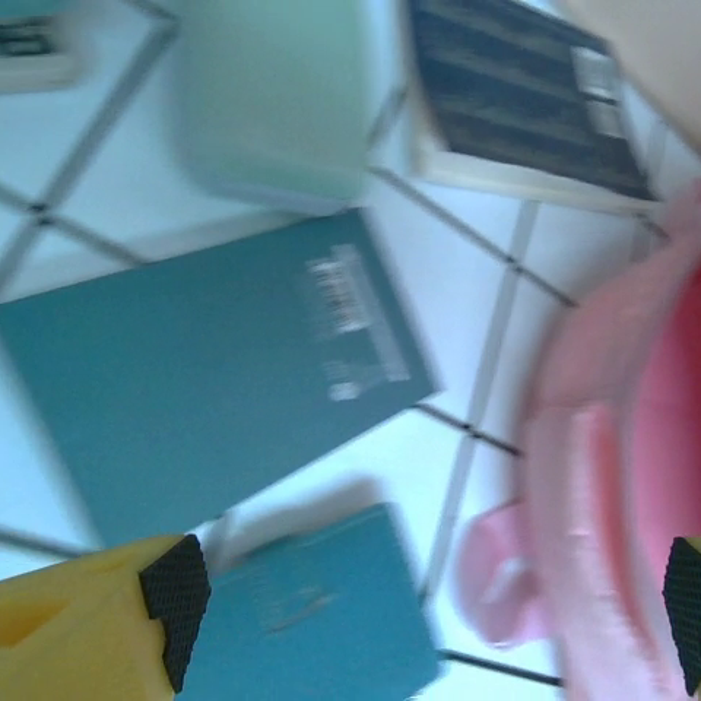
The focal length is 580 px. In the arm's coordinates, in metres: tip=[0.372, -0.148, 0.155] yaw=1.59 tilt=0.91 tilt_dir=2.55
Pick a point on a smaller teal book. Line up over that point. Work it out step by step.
Smaller teal book: pixel (313, 621)
Spot straight below the gripper: (204, 527)
Offset right in the image ≈ 0.040 m
Offset up in the image ≈ -0.034 m
Image right, in the arm's axes = (cos(yaw), sin(yaw)) = (cos(1.59), sin(1.59)) = (-0.019, 1.000)
Image up, in the arm's axes = (-sin(yaw), cos(yaw)) = (-1.000, -0.019)
Move = offset right × image right + offset up × image up = 0.040 × (-0.019, 1.000) + (-0.034) × (-1.000, -0.019) = (0.033, 0.041) m
Target = tip + move = (0.372, -0.148) + (0.033, 0.041) = (0.405, -0.107) m
Length of the move = √(0.033² + 0.041²) = 0.053 m
Lined up before moving (within 0.02 m)? 0.053 ≥ 0.02, so no
